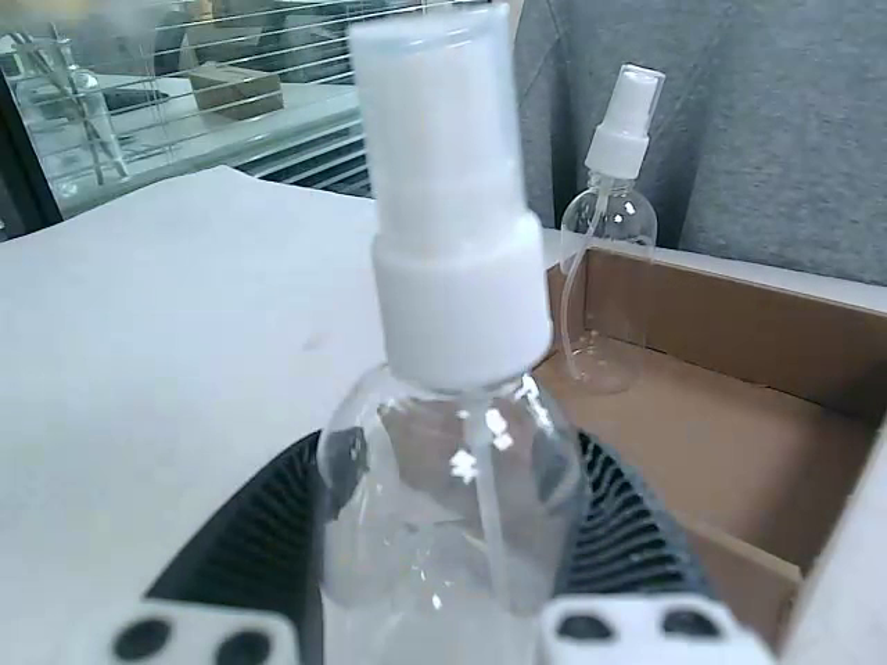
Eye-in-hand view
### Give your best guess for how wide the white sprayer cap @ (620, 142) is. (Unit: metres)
0.018 m

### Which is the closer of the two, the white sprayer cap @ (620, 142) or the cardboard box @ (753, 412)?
the white sprayer cap

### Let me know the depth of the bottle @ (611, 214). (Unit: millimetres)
284 mm

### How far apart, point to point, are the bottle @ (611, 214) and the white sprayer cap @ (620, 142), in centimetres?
3.4 cm

